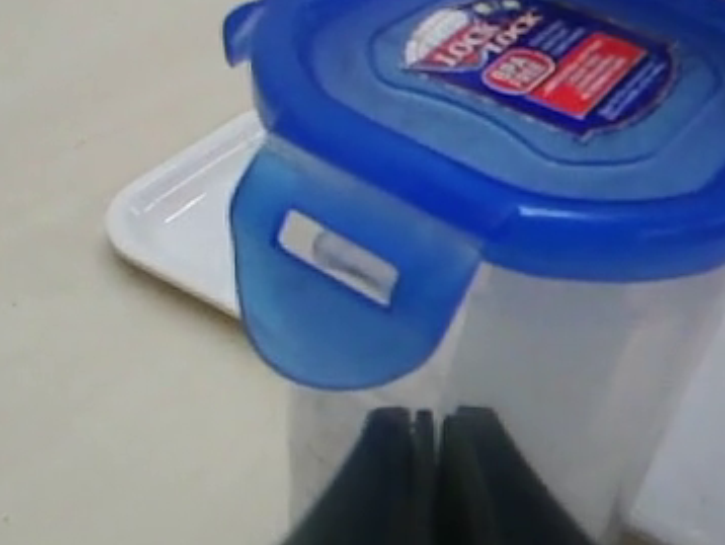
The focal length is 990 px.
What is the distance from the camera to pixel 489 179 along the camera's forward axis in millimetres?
123

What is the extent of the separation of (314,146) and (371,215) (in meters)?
0.012

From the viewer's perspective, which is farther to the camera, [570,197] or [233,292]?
[233,292]

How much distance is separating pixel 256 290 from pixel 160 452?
0.182 meters

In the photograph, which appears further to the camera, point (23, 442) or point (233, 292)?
point (233, 292)

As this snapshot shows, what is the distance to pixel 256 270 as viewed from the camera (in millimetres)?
131

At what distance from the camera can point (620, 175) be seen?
0.419 ft

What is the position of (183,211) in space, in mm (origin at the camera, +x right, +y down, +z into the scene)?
(-68, -23, 386)

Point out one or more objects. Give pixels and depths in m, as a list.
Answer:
- lid [531,104]: 0.139 m
- tray [189,207]: 0.388 m

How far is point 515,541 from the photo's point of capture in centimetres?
8.3

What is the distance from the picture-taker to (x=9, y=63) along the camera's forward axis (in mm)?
468

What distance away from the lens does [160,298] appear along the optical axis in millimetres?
352

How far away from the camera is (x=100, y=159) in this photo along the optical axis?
0.414 meters

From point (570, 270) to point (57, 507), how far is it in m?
0.209

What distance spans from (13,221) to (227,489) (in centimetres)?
15.0

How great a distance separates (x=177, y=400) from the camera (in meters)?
0.317

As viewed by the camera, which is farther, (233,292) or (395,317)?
(233,292)

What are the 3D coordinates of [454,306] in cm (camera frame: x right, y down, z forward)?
(1.1, 0.4, 12.1)
